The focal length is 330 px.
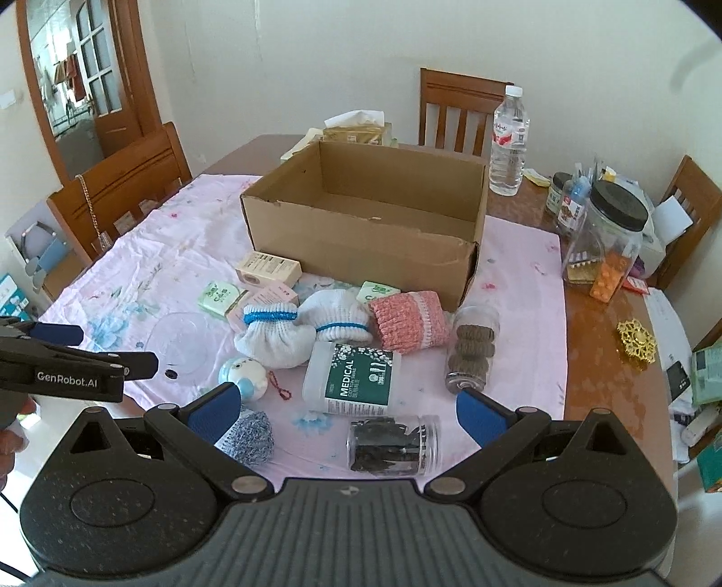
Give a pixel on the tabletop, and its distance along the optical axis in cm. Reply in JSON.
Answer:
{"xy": [600, 325], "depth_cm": 36.4}

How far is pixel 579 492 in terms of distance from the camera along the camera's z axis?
46mm

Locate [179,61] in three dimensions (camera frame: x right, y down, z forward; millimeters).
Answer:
(-1017, -1491, 1410)

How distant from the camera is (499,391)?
12.37 inches

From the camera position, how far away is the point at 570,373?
0.320 m

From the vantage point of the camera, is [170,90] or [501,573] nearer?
[501,573]

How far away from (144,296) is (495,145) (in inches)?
25.80

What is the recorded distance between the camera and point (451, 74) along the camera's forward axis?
3.505ft

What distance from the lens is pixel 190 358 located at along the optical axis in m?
0.358

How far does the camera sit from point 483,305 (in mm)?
336

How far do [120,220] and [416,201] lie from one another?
0.688 meters

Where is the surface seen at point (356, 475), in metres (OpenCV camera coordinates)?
(0.007, 0.144, 0.269)

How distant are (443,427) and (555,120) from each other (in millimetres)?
1385

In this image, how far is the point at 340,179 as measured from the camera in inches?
22.06

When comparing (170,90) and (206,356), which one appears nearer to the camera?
(206,356)

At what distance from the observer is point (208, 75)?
1447 mm

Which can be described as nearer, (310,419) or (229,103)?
(310,419)

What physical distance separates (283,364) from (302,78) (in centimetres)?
155.4
